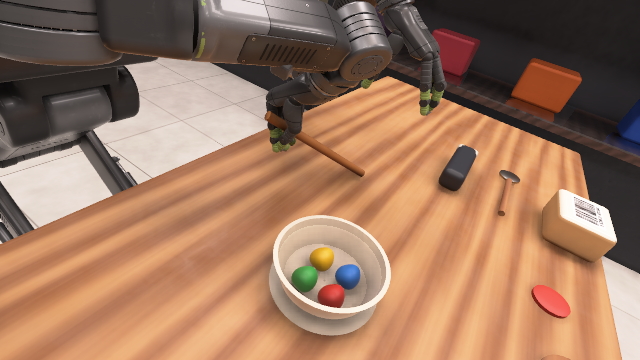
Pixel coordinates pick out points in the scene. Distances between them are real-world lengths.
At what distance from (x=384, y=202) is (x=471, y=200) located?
8.65 inches

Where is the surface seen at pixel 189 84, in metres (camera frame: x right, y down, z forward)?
(-1.087, -0.795, 2.658)

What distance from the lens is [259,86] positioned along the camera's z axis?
9.615ft

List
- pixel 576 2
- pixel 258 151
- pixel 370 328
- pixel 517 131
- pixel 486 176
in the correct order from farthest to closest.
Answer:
pixel 576 2, pixel 517 131, pixel 486 176, pixel 258 151, pixel 370 328

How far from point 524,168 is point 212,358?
2.991ft

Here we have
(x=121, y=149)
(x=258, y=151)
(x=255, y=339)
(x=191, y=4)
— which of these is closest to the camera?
(x=191, y=4)

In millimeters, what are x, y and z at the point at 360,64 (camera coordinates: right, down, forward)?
(48, -138, 381)

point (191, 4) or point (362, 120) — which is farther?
point (362, 120)

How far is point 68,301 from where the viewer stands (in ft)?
1.17

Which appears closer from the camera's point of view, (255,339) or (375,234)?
(255,339)

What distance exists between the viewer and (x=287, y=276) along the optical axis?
0.43 metres

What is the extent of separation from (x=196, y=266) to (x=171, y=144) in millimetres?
1720

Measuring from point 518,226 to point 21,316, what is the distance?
0.80 meters

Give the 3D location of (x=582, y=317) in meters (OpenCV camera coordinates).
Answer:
(0.412, 0.216, 0.501)

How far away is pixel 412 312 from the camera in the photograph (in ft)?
1.45

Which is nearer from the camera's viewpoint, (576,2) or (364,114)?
(364,114)

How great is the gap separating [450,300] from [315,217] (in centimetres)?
23.5

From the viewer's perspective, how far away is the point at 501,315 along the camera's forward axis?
0.47m

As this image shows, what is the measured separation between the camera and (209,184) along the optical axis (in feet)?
1.84

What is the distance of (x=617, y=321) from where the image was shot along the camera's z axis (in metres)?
1.58

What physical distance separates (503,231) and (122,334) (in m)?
0.65

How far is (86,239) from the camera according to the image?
0.42 meters

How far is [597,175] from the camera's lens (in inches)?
72.34
